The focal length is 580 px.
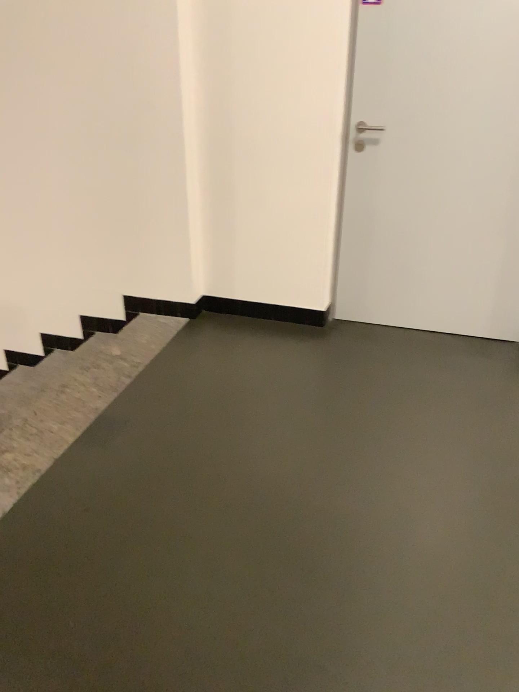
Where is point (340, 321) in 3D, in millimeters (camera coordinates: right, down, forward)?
(455, -93, 3193)

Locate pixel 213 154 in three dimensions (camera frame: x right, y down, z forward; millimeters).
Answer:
(-226, -931, 2912)

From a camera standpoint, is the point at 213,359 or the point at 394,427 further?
the point at 213,359

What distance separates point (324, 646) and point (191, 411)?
3.78 ft

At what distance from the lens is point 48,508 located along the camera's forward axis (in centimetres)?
190

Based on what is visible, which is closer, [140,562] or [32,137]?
[140,562]

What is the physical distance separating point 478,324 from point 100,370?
6.31 ft

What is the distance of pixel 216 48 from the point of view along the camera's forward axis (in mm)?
2672

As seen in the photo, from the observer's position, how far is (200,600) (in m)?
1.60

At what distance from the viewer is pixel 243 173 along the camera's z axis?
114 inches

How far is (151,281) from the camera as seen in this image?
3211mm

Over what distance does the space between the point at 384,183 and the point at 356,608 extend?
6.52 ft

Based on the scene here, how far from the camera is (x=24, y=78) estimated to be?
2885mm

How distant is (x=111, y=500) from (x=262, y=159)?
1765 millimetres

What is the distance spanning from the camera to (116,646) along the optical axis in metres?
1.48

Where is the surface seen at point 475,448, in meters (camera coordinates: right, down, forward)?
(0.83, 0.42, 2.21)

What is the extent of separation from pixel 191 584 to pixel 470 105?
2.27 m

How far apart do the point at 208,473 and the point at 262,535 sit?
348 millimetres

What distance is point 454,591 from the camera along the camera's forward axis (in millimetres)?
1634

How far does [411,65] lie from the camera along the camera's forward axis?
2.57 metres

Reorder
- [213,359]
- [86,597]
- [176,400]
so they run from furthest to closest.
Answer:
[213,359] > [176,400] > [86,597]

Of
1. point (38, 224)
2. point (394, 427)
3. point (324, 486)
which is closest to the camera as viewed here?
point (324, 486)

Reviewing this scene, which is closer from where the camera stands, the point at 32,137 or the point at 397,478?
the point at 397,478
